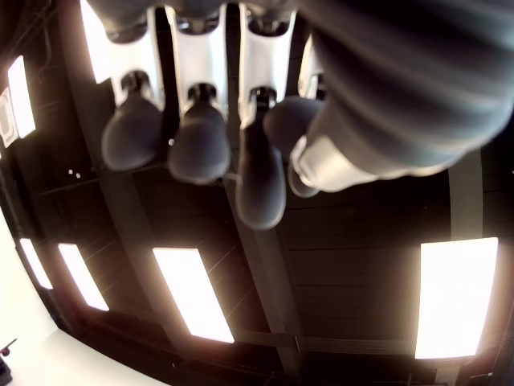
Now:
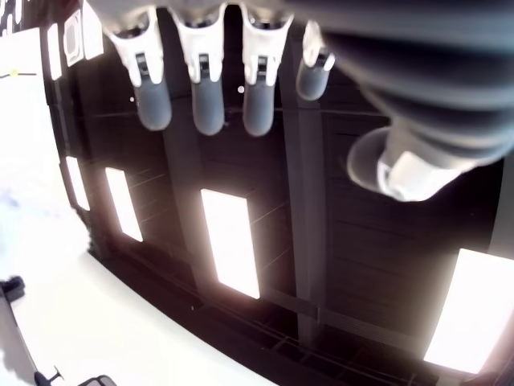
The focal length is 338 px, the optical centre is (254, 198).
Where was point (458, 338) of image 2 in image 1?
[444, 328]
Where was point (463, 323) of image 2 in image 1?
[445, 313]
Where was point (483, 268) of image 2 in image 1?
[449, 255]
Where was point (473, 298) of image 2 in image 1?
[447, 287]
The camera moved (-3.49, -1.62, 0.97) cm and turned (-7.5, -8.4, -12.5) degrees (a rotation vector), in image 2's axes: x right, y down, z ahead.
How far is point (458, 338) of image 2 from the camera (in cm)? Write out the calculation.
In image 1: (444, 328)
Lens distortion: too large to triangulate
Depth by eye ~ 185.6 cm
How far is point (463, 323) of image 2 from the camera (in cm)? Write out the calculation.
In image 1: (445, 313)
Lens distortion: too large to triangulate
Depth by eye ~ 181.7 cm
